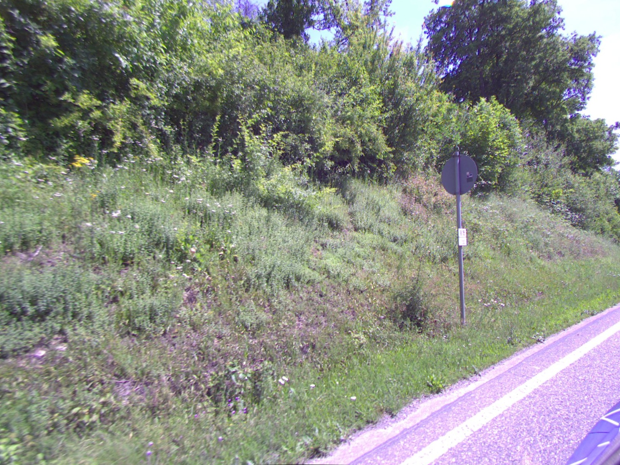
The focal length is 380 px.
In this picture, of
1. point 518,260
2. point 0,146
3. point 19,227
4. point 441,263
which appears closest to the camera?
point 19,227

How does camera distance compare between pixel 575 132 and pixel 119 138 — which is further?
pixel 575 132

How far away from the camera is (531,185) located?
17.0 meters

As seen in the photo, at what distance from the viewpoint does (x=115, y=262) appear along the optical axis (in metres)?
4.21

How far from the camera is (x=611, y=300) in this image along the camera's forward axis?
8.16 meters

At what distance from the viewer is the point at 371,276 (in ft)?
19.9

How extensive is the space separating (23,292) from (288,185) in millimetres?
4170

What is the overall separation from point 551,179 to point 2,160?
20.8 metres

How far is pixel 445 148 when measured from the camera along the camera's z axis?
14.0m

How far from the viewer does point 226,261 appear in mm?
4798

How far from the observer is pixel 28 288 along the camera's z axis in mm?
3207

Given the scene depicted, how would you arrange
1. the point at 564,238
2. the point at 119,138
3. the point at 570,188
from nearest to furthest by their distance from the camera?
the point at 119,138 < the point at 564,238 < the point at 570,188

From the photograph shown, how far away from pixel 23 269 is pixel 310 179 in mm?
5317

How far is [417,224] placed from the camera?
8.54 metres

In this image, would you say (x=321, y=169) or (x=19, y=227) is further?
(x=321, y=169)

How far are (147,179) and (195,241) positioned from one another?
1247 mm

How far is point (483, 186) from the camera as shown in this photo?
45.4 feet

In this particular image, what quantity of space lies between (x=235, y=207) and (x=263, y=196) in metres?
0.81

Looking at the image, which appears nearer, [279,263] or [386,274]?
[279,263]

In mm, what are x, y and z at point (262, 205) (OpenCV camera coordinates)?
(-767, -427, 6238)

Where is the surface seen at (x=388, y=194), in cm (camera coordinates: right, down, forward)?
(194, -91, 949)

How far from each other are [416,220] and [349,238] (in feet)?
8.32

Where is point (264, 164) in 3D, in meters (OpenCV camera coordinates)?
(-0.86, -1.23, 7.26)
